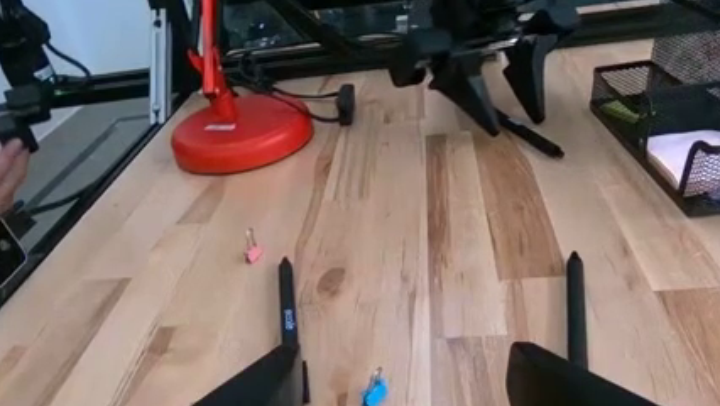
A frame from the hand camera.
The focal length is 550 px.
A person stands across from the camera looking straight at it. To that person, is the blue clip near (374, 391) on the left or right side of the pink clip near (252, 249)?
Left
Should an alarm that triggers when the pink clip near (252, 249) is left of the gripper in the camera view stay silent?
No
If a horizontal line sweeps down the photo from its top edge, which would it touch first, the blue clip near (374, 391) or the pink clip near (252, 249)?
The pink clip
